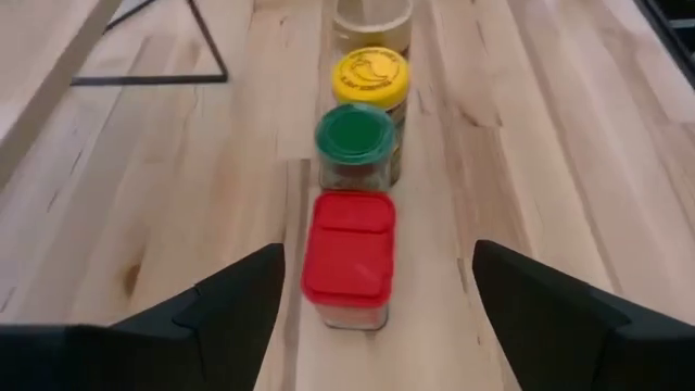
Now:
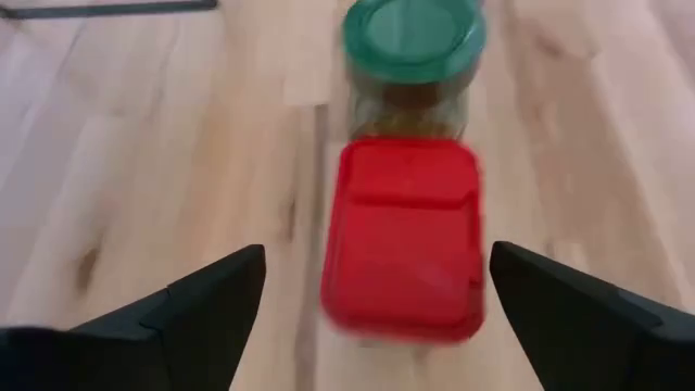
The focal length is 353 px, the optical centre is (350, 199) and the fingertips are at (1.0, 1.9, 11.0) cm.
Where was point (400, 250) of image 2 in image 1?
[347, 257]
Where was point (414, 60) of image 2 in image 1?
[354, 152]
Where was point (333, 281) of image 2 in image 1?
[308, 276]
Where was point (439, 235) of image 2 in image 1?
[369, 249]
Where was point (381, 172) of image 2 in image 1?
[338, 212]
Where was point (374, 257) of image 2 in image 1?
[332, 261]
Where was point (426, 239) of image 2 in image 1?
[361, 251]
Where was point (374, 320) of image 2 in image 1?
[330, 294]
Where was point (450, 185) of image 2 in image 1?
[376, 220]
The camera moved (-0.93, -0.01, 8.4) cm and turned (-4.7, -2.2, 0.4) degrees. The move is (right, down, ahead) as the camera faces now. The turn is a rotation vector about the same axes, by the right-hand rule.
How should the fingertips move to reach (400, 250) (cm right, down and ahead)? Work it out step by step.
In image 1: (347, 257)
Lens distortion: small
Corrected for the turn = (347, 257) rotated by (4.7, 2.2, -0.4) degrees = (361, 228)
Parallax in x = 361 - 400 = -39 px
Pixels from centre = 361 - 350 = 11 px
Depth = (focal length * move right - pixels from centre * move ahead) / parallax = (353 * (-0.93) - 11 * 8.4) / (-39) = (-328.29 - 92.4) / (-39) = -420.69 / (-39) = 10.8 cm
Right of the camera = (x - centre x) * depth / focal length = (400 - 350) * 10.8 / 353 = 1.5 cm
Down from the camera = (y - centre y) * depth / focal length = (250 - 199) * 10.8 / 353 = 1.6 cm
From the fingertips = (right, down, depth) - fingertips = (1.5, 1.6, 10.8) - (1.0, 1.9, 11.0) = (0.5, -0.3, -0.2) cm
Between the fingers? yes
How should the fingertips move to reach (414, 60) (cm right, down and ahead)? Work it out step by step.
In image 1: (354, 152)
Lens distortion: small
Corrected for the turn = (354, 152) rotated by (4.7, 2.2, -0.4) degrees = (367, 122)
Parallax in y = 122 - 60 = 62 px
Pixels from centre = 122 - 199 = -77 px
Depth = (focal length * move down - pixels from centre * move ahead) / parallax = (353 * (-0.01) - (-77) * 8.4) / 62 = (-3.53 - (-646.8)) / 62 = 643.27 / 62 = 10.4 cm
Right of the camera = (x - centre x) * depth / focal length = (414 - 350) * 10.4 / 353 = 1.9 cm
Down from the camera = (y - centre y) * depth / focal length = (60 - 199) * 10.4 / 353 = -4.1 cm
From the fingertips = (right, down, depth) - fingertips = (1.9, -4.1, 10.4) - (1.0, 1.9, 11.0) = (0.9, -6.0, -0.6) cm
Between the fingers? no
